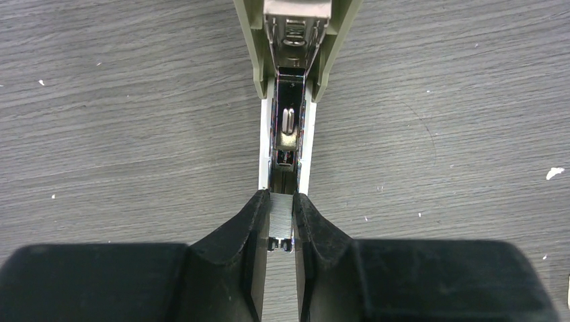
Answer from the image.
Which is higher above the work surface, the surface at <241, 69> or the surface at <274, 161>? the surface at <274, 161>
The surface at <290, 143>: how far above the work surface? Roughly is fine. 4 centimeters
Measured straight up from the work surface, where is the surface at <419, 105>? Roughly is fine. 0 centimeters
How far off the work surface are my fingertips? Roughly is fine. 3 centimeters
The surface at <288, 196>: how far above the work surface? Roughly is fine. 4 centimeters
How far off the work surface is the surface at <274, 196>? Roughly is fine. 4 centimeters
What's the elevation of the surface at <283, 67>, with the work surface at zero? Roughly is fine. 4 centimeters
